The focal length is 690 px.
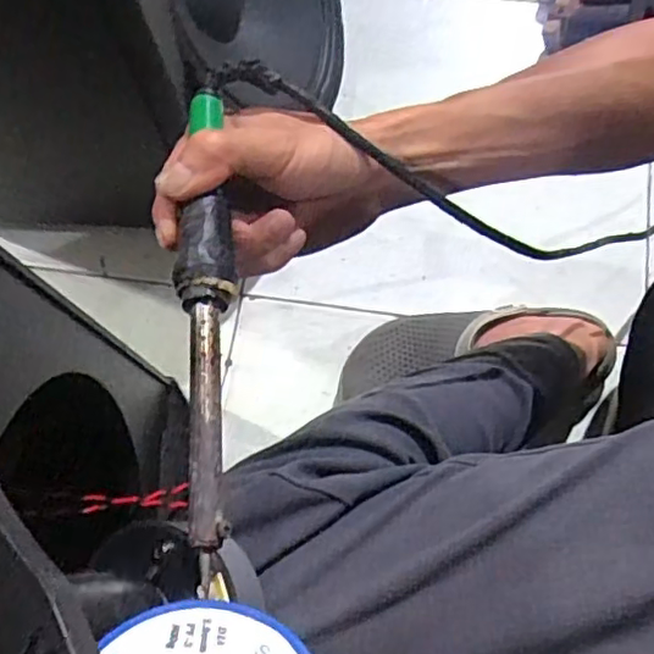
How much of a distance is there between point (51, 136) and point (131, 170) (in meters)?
0.067

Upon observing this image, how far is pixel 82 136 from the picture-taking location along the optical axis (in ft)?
1.758

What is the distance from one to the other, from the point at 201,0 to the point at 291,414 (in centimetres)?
38.4

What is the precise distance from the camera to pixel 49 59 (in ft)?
1.499

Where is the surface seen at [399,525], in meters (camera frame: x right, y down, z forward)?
(0.032, 0.089, 0.309)

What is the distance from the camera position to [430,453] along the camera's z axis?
14.35 inches

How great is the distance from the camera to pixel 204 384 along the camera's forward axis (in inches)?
10.22

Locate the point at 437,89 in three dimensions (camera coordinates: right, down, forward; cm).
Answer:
(12.7, -27.3, 79.6)

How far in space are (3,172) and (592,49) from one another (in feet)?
1.559

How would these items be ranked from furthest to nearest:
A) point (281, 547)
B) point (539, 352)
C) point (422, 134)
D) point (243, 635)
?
point (539, 352), point (422, 134), point (281, 547), point (243, 635)

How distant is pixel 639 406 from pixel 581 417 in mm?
100

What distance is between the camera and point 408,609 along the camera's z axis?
0.282 meters

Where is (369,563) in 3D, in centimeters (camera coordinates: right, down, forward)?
(1.8, 9.9, 29.1)

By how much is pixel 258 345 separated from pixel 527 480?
38.7 cm

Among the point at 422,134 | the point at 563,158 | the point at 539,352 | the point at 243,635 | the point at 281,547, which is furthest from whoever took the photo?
the point at 539,352

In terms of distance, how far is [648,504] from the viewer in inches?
12.96

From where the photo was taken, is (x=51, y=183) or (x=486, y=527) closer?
(x=486, y=527)

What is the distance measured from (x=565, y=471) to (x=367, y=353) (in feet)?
0.998

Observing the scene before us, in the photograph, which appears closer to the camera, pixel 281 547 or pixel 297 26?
pixel 281 547

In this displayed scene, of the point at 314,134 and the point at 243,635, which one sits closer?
the point at 243,635

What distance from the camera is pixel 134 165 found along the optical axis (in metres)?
0.572

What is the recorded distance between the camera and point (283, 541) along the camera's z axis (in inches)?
11.72

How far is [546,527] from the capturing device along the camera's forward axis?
1.029 feet
